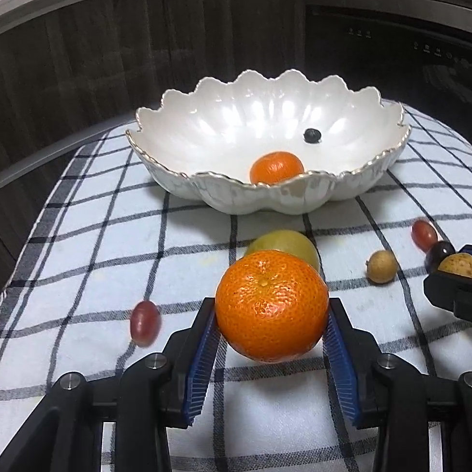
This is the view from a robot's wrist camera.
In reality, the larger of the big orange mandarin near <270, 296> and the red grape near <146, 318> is the big orange mandarin.
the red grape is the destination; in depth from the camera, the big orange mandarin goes farther
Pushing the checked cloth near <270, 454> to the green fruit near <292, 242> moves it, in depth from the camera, farther
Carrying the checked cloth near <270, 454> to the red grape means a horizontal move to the left in the frame.
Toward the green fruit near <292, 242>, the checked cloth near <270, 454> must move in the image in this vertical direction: up.
